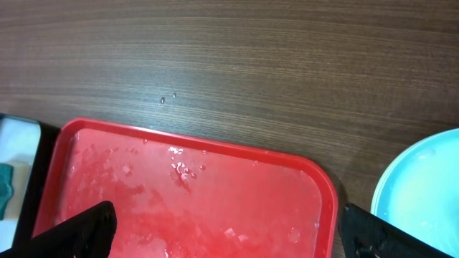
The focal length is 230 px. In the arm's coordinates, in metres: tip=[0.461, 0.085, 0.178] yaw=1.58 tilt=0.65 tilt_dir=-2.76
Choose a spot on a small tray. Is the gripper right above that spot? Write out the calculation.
Small tray: pixel (214, 199)
Where the gripper would land: (269, 184)
Offset right in the image ≈ -0.068 m
Offset up in the image ≈ -0.020 m
Image right, in the arm's axes = (cos(yaw), sin(yaw)) = (cos(1.58), sin(1.58)) = (-0.009, 1.000)
Image up, in the arm's axes = (-sin(yaw), cos(yaw)) = (-1.000, -0.009)
Move = offset right * image right + offset up * image up = -0.068 * (-0.009, 1.000) + (-0.020) * (-1.000, -0.009) = (0.021, -0.068) m
New position = tip + move = (0.461, 0.085) + (0.021, -0.068) = (0.482, 0.017) m
Distance to move = sqrt(0.021^2 + (-0.068)^2) = 0.071 m
Lined up (within 0.02 m)? 0.071 >= 0.02, so no
